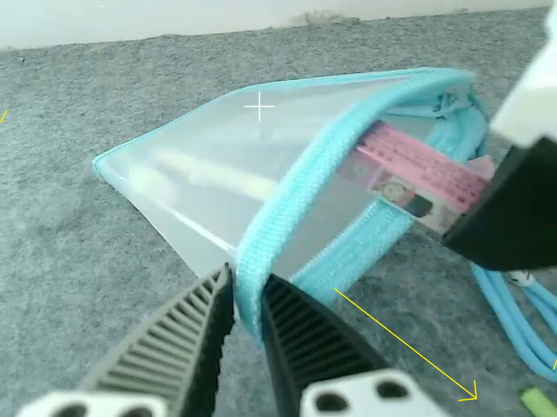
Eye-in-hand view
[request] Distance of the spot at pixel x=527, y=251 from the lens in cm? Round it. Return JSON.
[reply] {"value_cm": 10}
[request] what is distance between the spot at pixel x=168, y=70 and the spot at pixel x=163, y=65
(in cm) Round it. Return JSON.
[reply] {"value_cm": 1}
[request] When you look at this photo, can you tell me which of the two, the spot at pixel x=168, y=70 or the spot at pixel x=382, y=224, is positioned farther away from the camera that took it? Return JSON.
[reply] {"value": "spot at pixel x=168, y=70"}
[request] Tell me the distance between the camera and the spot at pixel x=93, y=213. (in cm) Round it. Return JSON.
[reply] {"value_cm": 26}
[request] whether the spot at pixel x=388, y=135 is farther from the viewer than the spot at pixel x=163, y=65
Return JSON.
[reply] {"value": false}
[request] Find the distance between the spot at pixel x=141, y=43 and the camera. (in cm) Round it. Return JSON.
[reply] {"value_cm": 40}
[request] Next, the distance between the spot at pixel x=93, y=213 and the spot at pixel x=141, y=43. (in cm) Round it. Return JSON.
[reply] {"value_cm": 23}
